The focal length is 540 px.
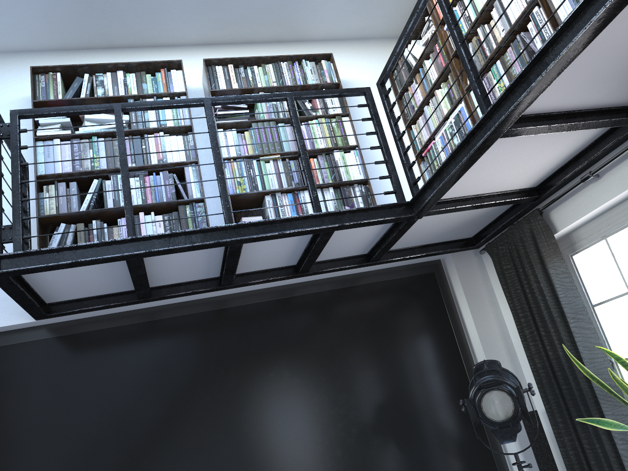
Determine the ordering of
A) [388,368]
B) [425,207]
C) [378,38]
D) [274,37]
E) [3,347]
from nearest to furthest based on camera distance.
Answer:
[425,207], [3,347], [388,368], [274,37], [378,38]

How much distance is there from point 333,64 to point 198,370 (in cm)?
254

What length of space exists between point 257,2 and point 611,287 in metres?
3.19

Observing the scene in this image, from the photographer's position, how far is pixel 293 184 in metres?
3.84

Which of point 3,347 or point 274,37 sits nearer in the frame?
point 3,347

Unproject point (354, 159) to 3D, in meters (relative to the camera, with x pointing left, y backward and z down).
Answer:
(-0.30, -4.03, -0.40)

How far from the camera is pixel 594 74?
226 centimetres

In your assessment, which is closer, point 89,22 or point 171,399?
point 171,399

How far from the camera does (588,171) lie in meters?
3.10

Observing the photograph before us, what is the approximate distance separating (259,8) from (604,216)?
2898 millimetres

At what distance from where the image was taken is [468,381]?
12.9 ft

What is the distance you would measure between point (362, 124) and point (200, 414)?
8.35 feet

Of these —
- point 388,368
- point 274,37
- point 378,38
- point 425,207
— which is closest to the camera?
point 425,207

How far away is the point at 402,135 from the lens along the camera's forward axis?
10.7 ft

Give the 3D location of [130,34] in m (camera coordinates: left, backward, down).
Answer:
(1.42, -4.22, -1.39)

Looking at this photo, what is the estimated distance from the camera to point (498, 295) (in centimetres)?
409

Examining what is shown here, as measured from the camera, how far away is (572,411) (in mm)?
3289

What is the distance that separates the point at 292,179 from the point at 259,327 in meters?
1.06

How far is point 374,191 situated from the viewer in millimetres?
4279

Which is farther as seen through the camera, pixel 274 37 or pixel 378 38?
pixel 378 38

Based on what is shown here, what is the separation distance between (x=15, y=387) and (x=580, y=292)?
3.56 meters

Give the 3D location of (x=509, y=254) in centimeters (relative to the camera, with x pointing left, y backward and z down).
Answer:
(-134, -372, 28)

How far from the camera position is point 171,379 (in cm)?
352
